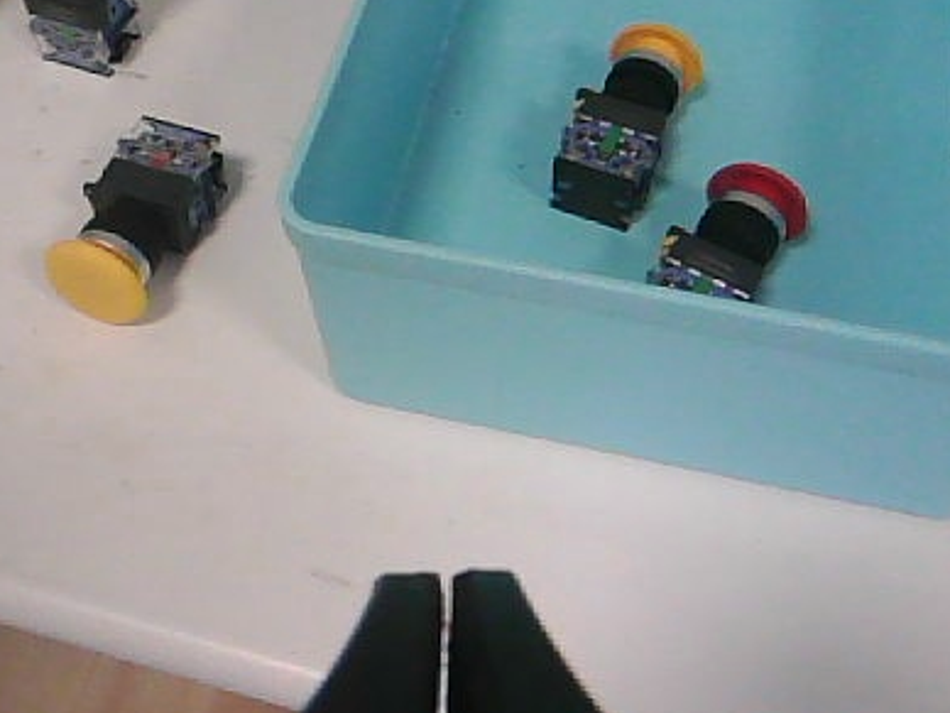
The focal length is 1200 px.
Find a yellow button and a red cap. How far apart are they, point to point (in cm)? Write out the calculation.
Yellow button: pixel (91, 275), depth ~ 42.2 cm
Red cap: pixel (767, 182), depth ~ 43.9 cm
Offset across the image ~ 24.3 cm
Depth offset = 43.9 - 42.2 = 1.7 cm
Straight-line distance = sqrt(offset across the image**2 + depth offset**2) = sqrt(24.3**2 + 1.7**2) = 24.4 cm
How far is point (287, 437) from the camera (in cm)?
41.8
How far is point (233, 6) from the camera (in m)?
0.54
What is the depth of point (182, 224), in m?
0.44
